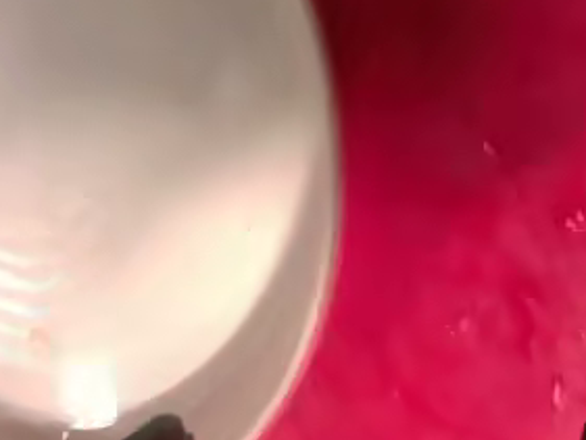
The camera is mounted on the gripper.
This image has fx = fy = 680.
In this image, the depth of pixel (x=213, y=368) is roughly 177mm.
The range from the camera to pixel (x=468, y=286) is 144mm.
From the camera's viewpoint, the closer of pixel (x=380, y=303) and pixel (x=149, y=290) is pixel (x=380, y=303).
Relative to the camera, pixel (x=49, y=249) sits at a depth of 189mm.
